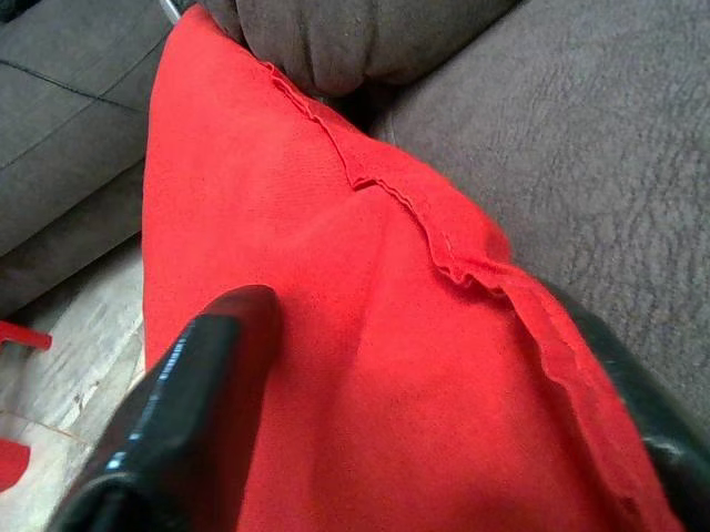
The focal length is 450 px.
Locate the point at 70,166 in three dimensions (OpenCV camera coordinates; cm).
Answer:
(-47.0, -15.0, 73.9)

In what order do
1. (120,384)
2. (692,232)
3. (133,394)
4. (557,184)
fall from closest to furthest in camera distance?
(133,394)
(692,232)
(557,184)
(120,384)

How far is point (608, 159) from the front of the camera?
0.11 metres

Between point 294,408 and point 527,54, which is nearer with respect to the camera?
point 294,408

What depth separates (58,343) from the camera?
3.065 feet

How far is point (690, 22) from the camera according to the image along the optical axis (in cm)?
11.8

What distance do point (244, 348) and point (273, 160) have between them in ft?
0.29

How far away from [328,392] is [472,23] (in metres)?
0.15

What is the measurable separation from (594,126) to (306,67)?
110mm

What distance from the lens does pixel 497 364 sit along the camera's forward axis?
80 millimetres

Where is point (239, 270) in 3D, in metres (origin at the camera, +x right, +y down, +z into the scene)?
(-0.035, 0.004, 0.136)

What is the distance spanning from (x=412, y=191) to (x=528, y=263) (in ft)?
0.12

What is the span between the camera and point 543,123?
132 millimetres

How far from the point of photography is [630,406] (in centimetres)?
6.2

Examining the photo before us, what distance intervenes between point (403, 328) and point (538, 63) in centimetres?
10.5

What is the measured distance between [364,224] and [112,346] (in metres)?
0.89

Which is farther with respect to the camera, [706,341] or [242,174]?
[242,174]

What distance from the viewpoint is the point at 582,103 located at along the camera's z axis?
0.13 meters

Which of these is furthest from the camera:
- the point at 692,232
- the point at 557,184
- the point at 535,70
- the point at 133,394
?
the point at 535,70

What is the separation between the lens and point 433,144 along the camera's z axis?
0.17 m

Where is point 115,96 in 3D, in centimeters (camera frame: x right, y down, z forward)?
(-36.7, -24.7, 68.7)

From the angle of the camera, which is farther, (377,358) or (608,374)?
(377,358)

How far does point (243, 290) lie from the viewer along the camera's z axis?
0.11 meters
